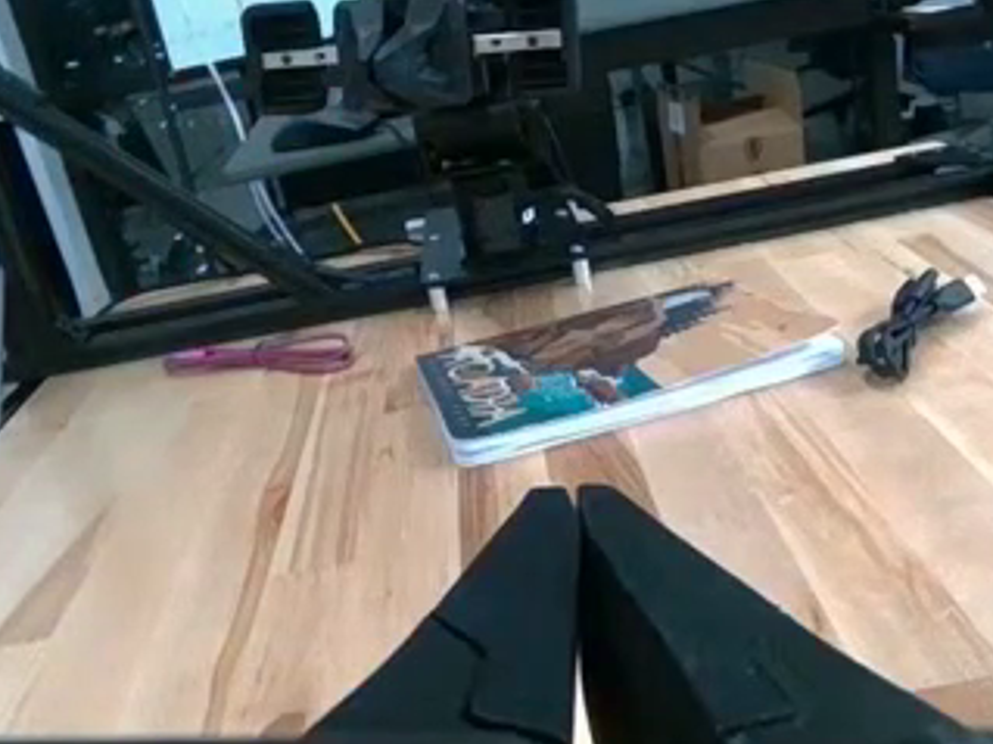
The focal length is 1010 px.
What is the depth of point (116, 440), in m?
0.614
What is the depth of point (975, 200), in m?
0.716
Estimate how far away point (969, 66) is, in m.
3.333
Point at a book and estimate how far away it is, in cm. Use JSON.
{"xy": [533, 387], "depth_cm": 55.4}
